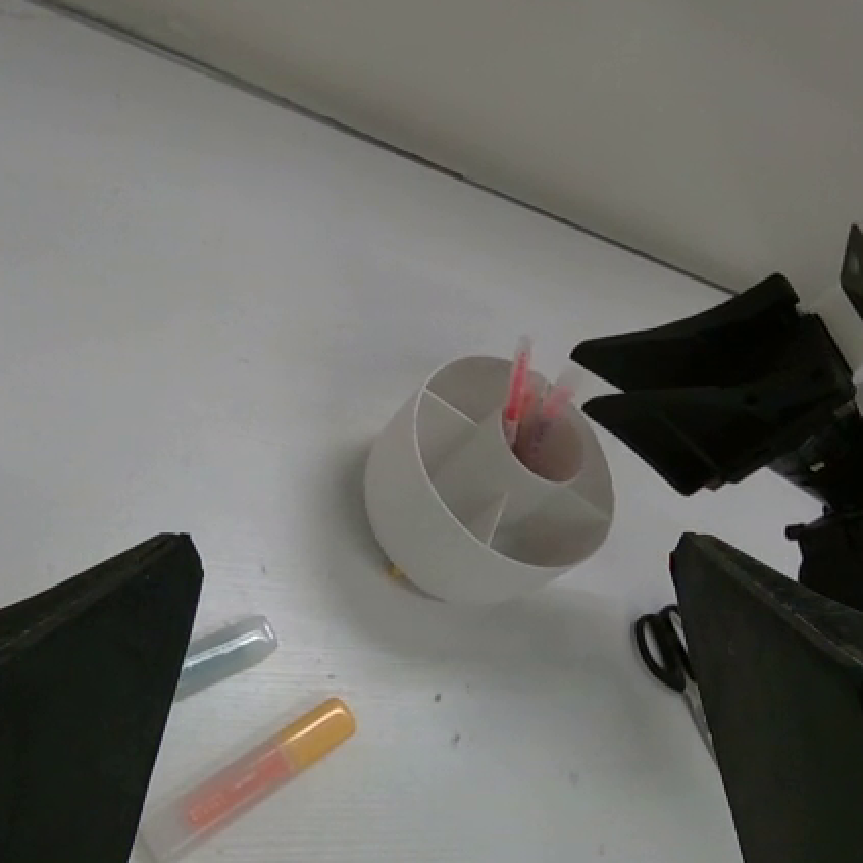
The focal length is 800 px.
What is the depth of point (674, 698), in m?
0.593
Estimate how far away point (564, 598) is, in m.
0.581
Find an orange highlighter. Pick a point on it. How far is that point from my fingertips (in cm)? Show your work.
Where the fingertips would meet: at (435, 549), depth ≈ 14.9 cm
Orange highlighter: at (213, 802), depth ≈ 38.5 cm
Ahead = object depth − fingertip depth = 38.5 − 14.9 = 23.6 cm
Right of the fingertips ≈ -11.7 cm
Down from the fingertips ≈ 14.9 cm
Straight-line distance = √(ahead² + right² + down²) = √(23.6² + (-11.7)² + 14.9²) = 30.3 cm
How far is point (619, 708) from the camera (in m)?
0.561
